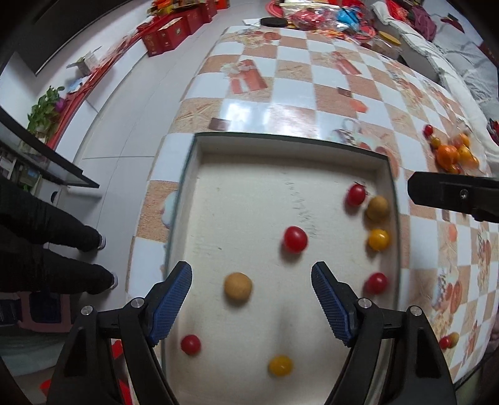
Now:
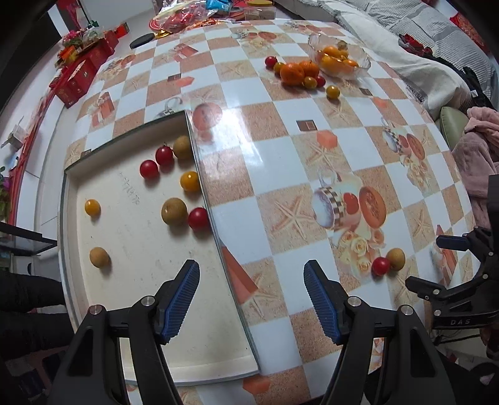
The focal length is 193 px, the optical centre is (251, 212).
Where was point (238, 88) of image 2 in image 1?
[408, 147]
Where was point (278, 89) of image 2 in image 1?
[433, 165]
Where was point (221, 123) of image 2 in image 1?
[398, 182]
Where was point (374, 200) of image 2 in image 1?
[458, 292]
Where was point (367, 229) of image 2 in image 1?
[448, 313]
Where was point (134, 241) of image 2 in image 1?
[296, 281]
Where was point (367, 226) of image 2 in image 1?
[449, 311]
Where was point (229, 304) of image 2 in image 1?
hidden
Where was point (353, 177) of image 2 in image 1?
[455, 271]
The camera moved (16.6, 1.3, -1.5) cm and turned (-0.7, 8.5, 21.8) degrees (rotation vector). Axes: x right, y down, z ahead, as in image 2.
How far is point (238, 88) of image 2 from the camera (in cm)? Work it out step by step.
Match in image 1: (408, 147)
Lens distortion: too large to triangulate
Depth ≈ 24.3 cm
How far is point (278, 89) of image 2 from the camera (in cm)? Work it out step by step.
Match in image 1: (433, 165)
Lens distortion: too large to triangulate
Depth ≈ 24.4 cm
